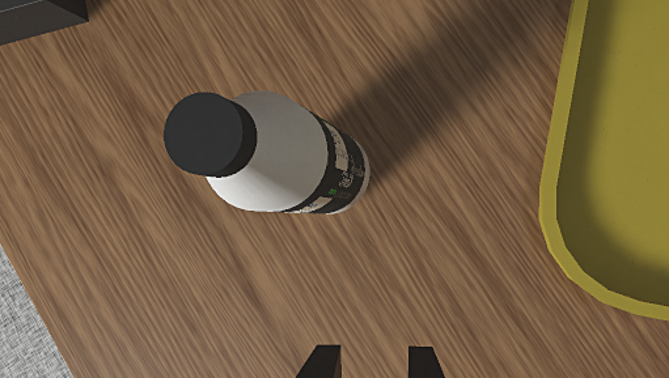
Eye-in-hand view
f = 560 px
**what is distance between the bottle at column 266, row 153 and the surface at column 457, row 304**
About 17.4cm.

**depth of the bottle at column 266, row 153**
About 22.6cm.

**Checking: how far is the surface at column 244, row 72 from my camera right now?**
About 38.5cm.

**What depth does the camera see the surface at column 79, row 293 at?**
About 40.7cm.

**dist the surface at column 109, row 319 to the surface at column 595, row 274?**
About 31.8cm.

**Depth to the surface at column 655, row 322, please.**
About 30.7cm.

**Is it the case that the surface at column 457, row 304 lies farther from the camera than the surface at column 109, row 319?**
No.

